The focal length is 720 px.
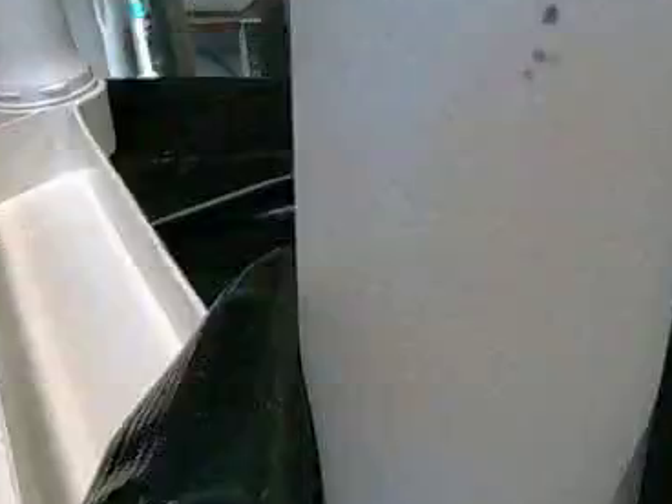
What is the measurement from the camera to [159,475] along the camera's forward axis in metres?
0.06

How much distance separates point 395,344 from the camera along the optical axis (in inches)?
2.79

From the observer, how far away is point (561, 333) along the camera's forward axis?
0.07m

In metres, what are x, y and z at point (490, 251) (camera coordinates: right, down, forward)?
(0.014, 0.000, 0.064)

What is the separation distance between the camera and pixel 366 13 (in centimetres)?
6.1

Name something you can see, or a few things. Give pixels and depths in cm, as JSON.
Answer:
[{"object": "leg", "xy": [508, 190], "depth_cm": 6.2}]

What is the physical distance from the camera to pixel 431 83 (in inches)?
2.36

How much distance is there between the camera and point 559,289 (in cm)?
6.5

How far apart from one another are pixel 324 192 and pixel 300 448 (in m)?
0.03

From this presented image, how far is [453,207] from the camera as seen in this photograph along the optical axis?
6.3cm

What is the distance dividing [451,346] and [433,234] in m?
0.01

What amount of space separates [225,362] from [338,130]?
27mm

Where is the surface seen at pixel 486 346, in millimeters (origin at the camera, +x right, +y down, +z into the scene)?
(14, 9, 68)

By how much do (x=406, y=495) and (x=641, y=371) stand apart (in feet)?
0.09

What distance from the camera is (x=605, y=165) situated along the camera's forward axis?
61 millimetres
